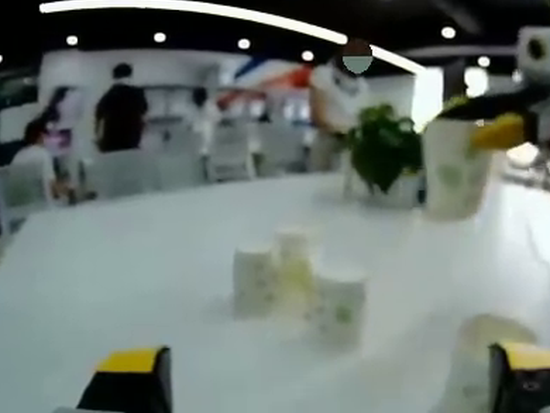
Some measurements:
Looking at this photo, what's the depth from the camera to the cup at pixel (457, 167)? 0.213 m.
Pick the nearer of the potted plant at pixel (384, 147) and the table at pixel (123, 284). The table.
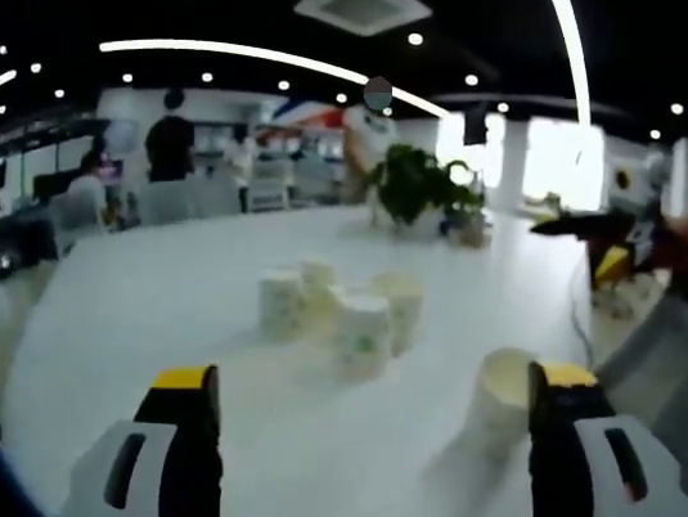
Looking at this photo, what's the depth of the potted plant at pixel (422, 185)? 0.760 m.
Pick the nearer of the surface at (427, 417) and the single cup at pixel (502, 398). The single cup at pixel (502, 398).
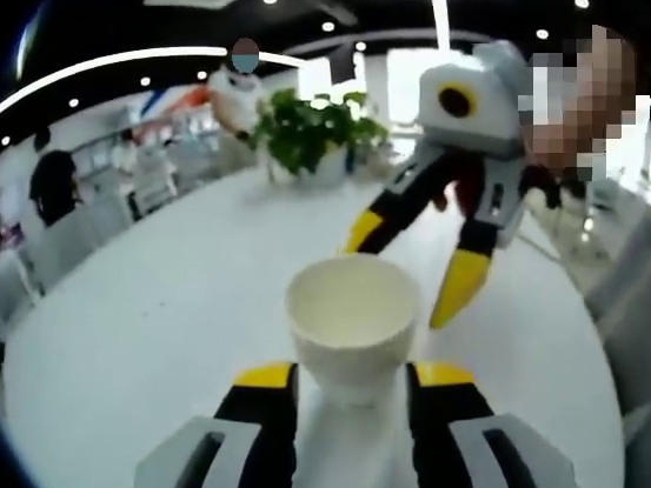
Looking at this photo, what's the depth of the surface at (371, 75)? 4.272 m.
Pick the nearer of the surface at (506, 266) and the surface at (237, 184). The surface at (506, 266).
